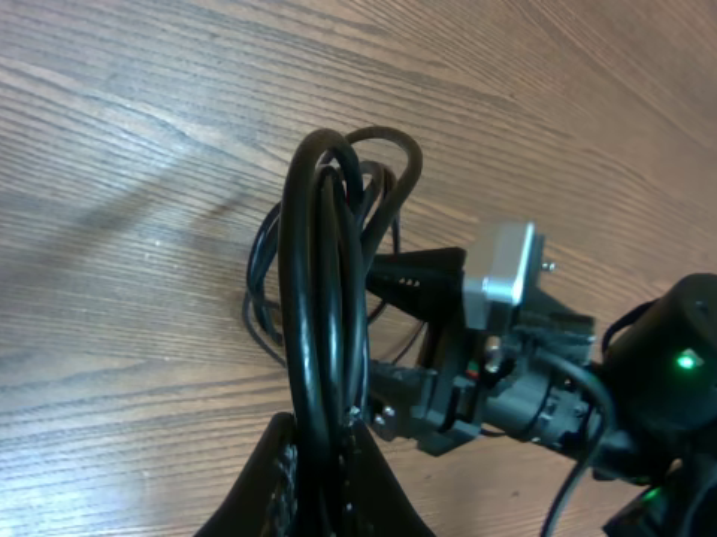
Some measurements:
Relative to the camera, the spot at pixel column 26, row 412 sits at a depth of 28.2 centimeters.
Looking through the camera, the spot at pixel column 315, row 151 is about 9.9 centimeters away.
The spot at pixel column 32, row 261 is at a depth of 27.4 centimeters.
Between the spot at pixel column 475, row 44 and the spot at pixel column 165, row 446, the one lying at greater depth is the spot at pixel column 475, row 44.
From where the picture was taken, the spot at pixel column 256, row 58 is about 33.5 centimeters away.
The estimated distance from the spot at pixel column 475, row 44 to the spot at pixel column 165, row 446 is 42.8 centimeters.
